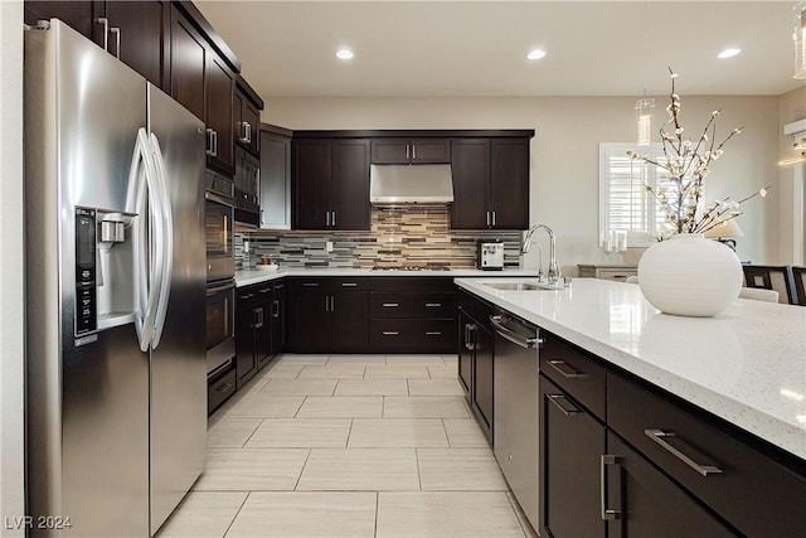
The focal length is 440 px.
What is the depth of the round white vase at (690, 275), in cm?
135.2
